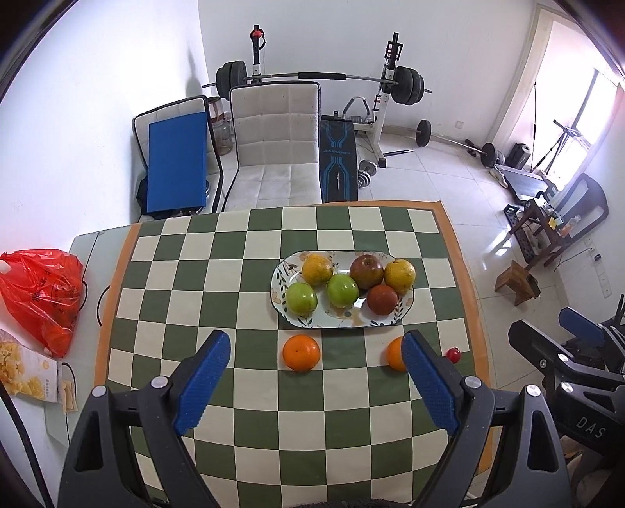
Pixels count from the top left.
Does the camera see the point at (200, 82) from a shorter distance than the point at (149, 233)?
No.

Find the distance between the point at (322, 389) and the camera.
~0.374 m.

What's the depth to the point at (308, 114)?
~0.895 m.

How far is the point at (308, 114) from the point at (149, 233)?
~0.798 m.

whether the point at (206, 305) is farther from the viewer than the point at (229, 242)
No.

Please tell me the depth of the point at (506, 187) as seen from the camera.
~1.834 m.

